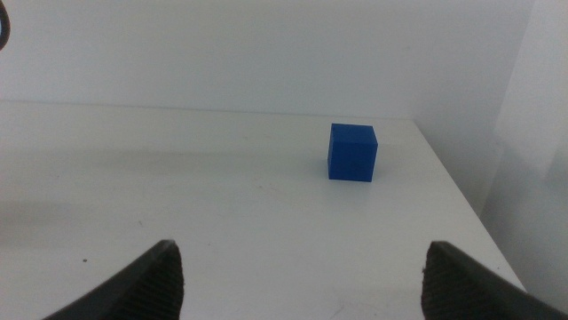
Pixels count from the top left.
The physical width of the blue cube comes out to 5 centimetres.
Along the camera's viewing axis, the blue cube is 45 centimetres out.
